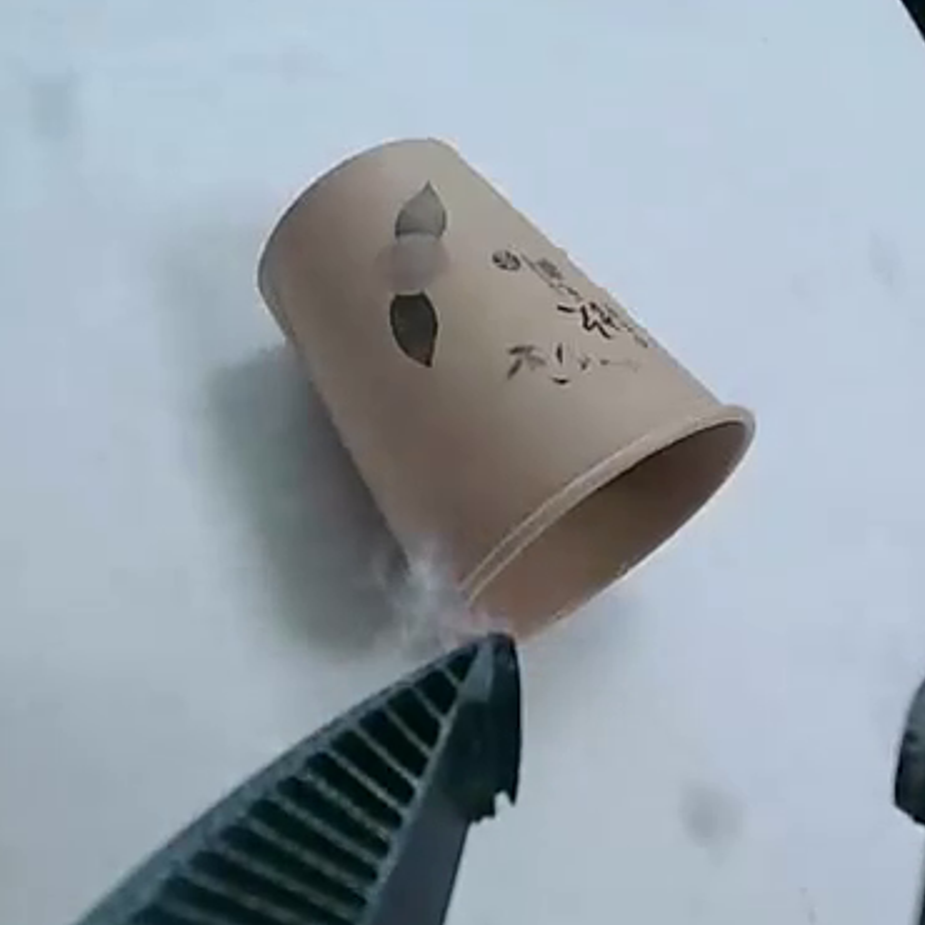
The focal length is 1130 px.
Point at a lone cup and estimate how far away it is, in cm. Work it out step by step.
Location: (488, 376)
Opposite edges: (371, 496), (574, 268)
Size in pixels = sqrt((574 - 371)^2 + (496 - 268)^2) = 305 px
Actual size ≈ 5.4 cm
Distance from the camera = focal length * actual size / size in pixels = 1130 * 5.4 / 305 = 20.0 cm
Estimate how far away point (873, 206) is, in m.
0.34
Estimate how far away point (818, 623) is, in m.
0.27
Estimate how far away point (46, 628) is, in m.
0.20
